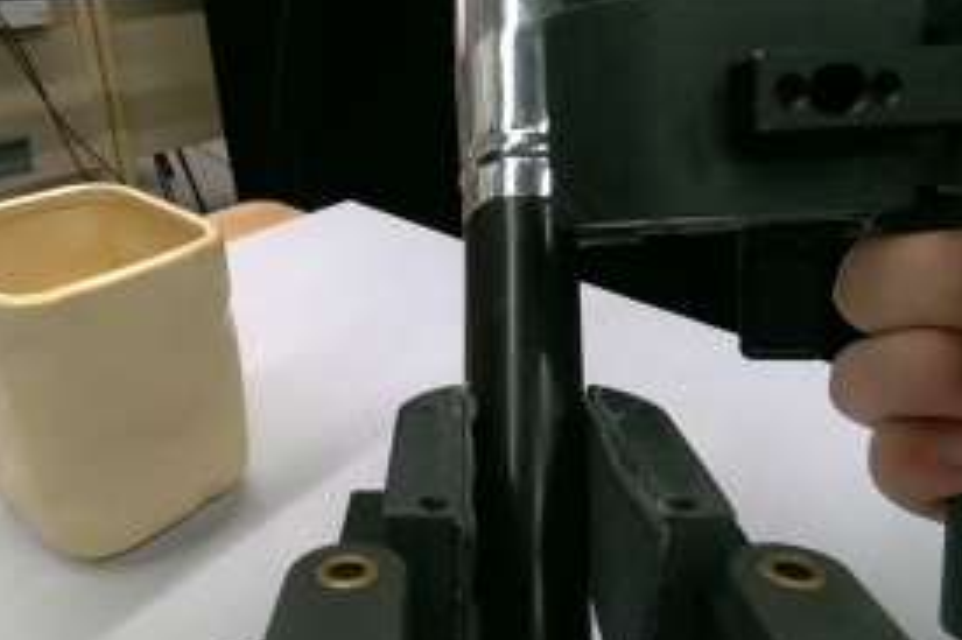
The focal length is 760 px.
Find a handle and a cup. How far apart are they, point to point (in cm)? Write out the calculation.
Handle: pixel (529, 515), depth ≈ 8.8 cm
Cup: pixel (82, 382), depth ≈ 23.3 cm
Offset across the image ≈ 12.4 cm
Depth offset = 23.3 - 8.8 = 14.5 cm
Total distance = √(offset across the image² + depth offset²) = √(12.4² + 14.5²) = 19.1 cm
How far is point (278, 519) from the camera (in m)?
0.304
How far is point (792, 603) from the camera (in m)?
0.064
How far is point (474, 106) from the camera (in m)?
0.097
